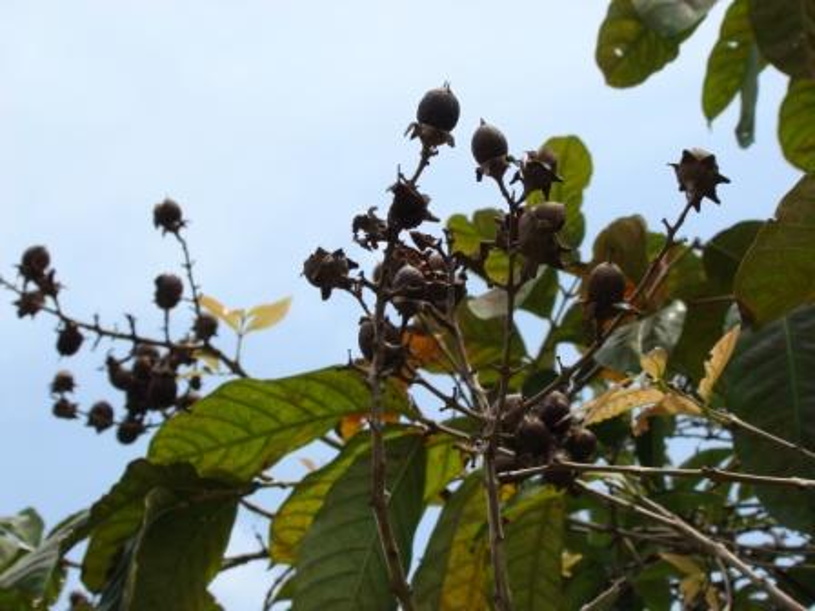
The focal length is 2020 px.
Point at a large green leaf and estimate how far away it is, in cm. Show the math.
Position in the image: (262, 420)
Endpoints: (148, 455), (393, 386)
Size in pixels = sqrt((393 - 148)**2 + (455 - 386)**2) = 255 px
Actual size ~ 14.8 cm
Distance from the camera = focal length * actual size / size in pixels = 2020 * 14.8 / 255 = 117.2 cm
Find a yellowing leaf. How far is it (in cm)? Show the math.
Position in the image: (619, 402)
Endpoints: (586, 411), (661, 391)
Size in pixels = sqrt((661 - 586)**2 + (411 - 391)**2) = 78 px
Actual size ~ 3.7 cm
Distance from the camera = focal length * actual size / size in pixels = 2020 * 3.7 / 78 = 95.8 cm
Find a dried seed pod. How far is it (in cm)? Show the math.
Position in the image: (699, 177)
Endpoints: (690, 150), (715, 202)
Size in pixels = sqrt((715 - 690)**2 + (202 - 150)**2) = 58 px
Actual size ~ 2.6 cm
Distance from the camera = focal length * actual size / size in pixels = 2020 * 2.6 / 58 = 90.6 cm
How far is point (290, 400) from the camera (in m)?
1.164
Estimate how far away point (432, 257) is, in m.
0.946
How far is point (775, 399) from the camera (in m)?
1.054
